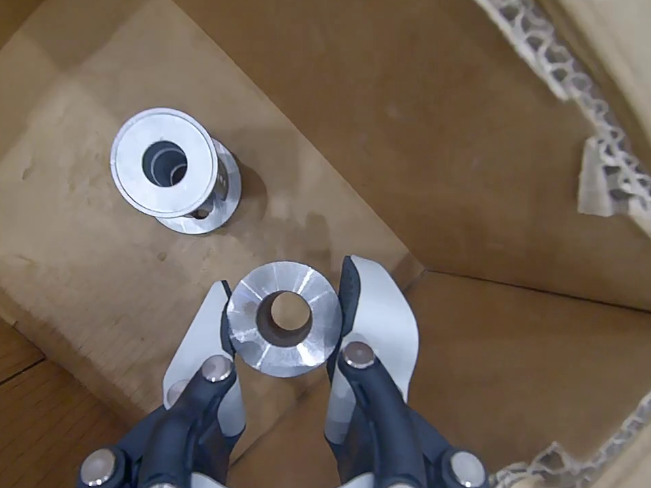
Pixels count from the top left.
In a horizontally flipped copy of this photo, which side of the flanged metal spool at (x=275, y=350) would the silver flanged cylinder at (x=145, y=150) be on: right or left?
Right
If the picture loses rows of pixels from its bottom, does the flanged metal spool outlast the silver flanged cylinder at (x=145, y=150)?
No
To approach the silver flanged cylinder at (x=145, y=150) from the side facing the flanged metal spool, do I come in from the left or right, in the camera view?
Right
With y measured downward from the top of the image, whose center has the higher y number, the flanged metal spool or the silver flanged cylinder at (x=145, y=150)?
The flanged metal spool
